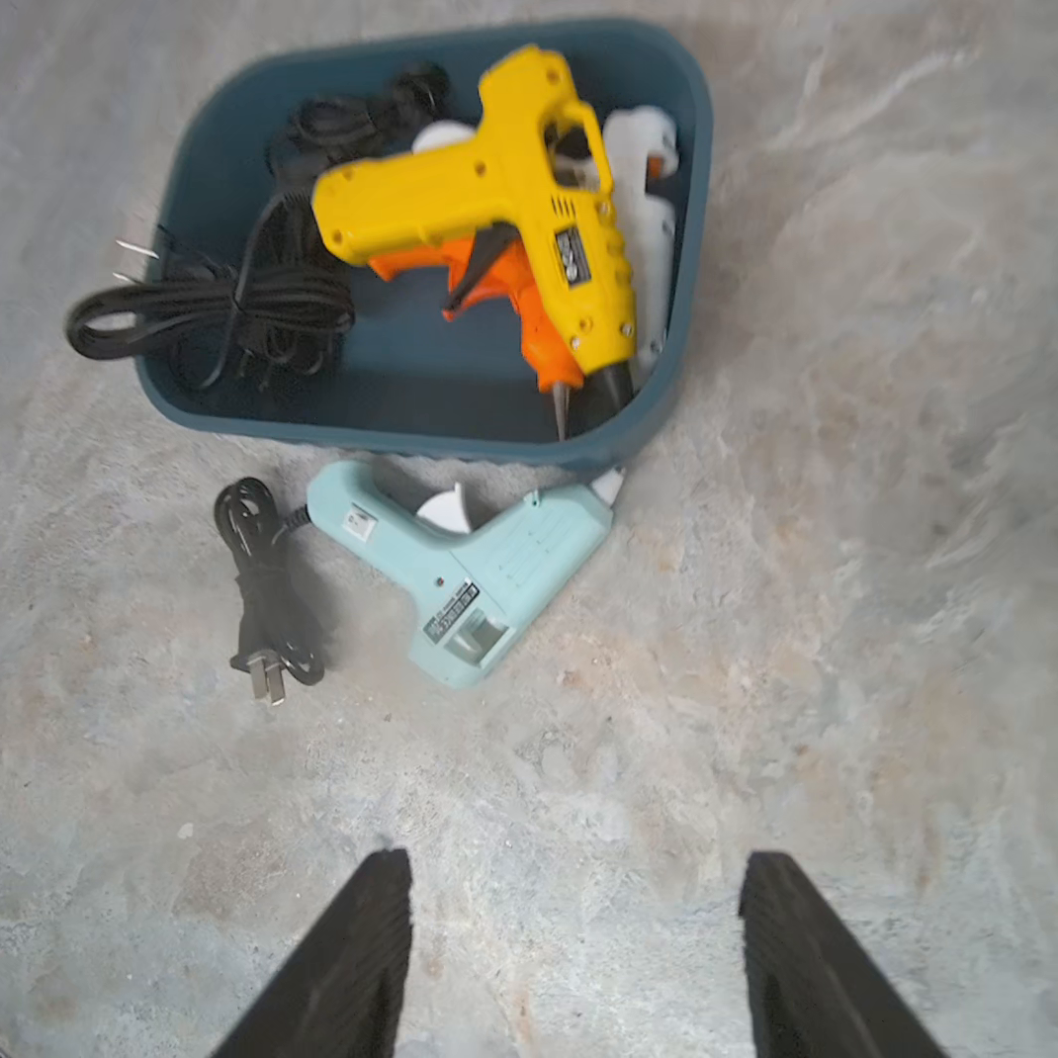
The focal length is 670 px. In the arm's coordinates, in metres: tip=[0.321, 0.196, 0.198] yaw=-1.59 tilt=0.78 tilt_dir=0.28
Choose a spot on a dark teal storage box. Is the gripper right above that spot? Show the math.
Dark teal storage box: pixel (428, 388)
Where the gripper would land: (707, 764)
Gap right in the image ≈ -0.128 m
Gap up in the image ≈ 0.161 m
Image right, in the arm's axes = (cos(yaw), sin(yaw)) = (cos(-1.59), sin(-1.59)) = (-0.019, -1.000)
Image up, in the arm's axes = (-sin(yaw), cos(yaw)) = (1.000, -0.019)
Move = gap right × image right + gap up × image up = -0.128 × (-0.019, -1.000) + 0.161 × (1.000, -0.019) = (0.163, 0.125) m
Target = tip + move = (0.321, 0.196) + (0.163, 0.125) = (0.484, 0.321) m
Distance to move = √(0.163² + 0.125²) = 0.205 m
Lined up (within 0.02 m)? 0.205 ≥ 0.02, so no
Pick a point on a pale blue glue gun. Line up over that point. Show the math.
Pale blue glue gun: pixel (481, 577)
Where the gripper would land: (707, 764)
Gap right in the image ≈ -0.088 m
Gap up in the image ≈ 0.068 m
Image right, in the arm's axes = (cos(yaw), sin(yaw)) = (cos(-1.59), sin(-1.59)) = (-0.019, -1.000)
Image up, in the arm's axes = (-sin(yaw), cos(yaw)) = (1.000, -0.019)
Move = gap right × image right + gap up × image up = -0.088 × (-0.019, -1.000) + 0.068 × (1.000, -0.019) = (0.070, 0.087) m
Target = tip + move = (0.321, 0.196) + (0.070, 0.087) = (0.391, 0.283) m
Distance to move = √(0.070² + 0.087²) = 0.112 m
Lined up to begin with (within 0.02 m)? 0.112 ≥ 0.02, so no
